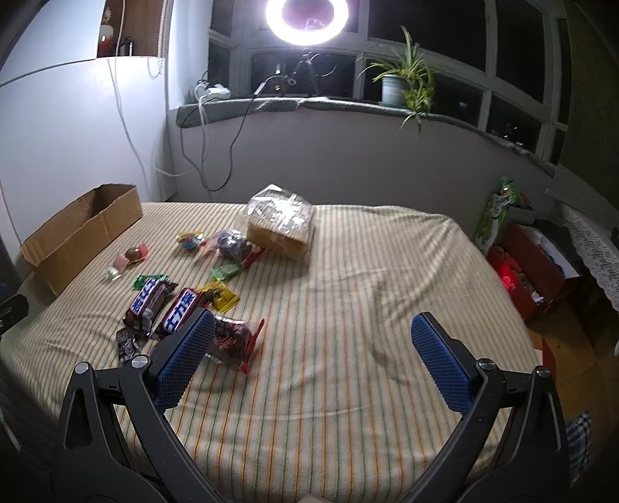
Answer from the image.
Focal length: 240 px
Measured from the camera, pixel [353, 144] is 66.0 centimetres away.
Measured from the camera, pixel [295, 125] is 64.0 centimetres away.
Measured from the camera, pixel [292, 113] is 61.9 centimetres away.
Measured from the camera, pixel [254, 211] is 29.8 centimetres away.
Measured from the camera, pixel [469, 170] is 65.7 centimetres away.
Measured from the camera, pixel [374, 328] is 21.8 centimetres away.
